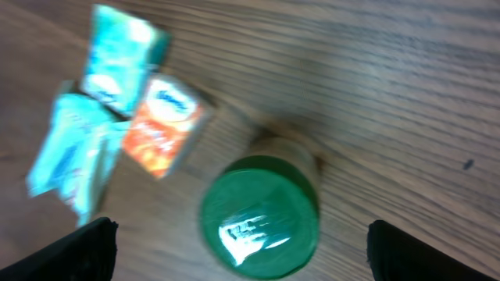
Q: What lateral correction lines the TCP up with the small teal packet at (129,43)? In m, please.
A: Laterally, the small teal packet at (129,43) lies away from the gripper tips by 0.090m to the left.
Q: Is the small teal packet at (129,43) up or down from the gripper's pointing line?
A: For pointing at the small teal packet at (129,43), the required vertical shift in the tool frame is up.
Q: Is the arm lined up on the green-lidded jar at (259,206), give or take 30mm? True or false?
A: true
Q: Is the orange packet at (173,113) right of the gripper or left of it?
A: To center on the orange packet at (173,113), the arm must translate left.
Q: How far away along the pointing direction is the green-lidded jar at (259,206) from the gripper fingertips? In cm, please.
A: The forward offset of the green-lidded jar at (259,206) from the gripper's fingertips along the approach axis is 2.9cm.
